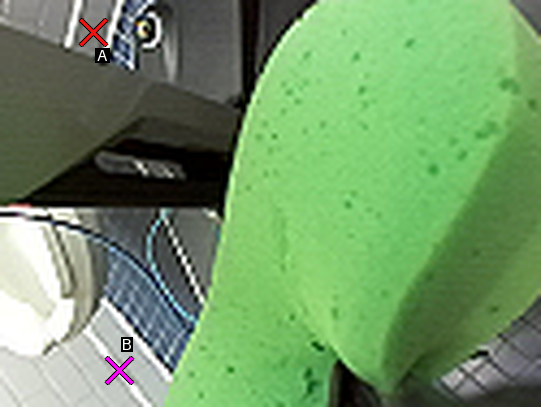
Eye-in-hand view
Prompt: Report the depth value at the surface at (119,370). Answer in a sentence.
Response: From the lens, the surface at (119,370) is about 45.8 inches away.

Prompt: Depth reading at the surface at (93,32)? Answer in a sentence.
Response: The surface at (93,32) lies at roughly 42.7 inches from the camera.

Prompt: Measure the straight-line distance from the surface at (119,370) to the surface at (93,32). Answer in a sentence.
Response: Going straight from the surface at (119,370) to the surface at (93,32) covers 38.6 inches.

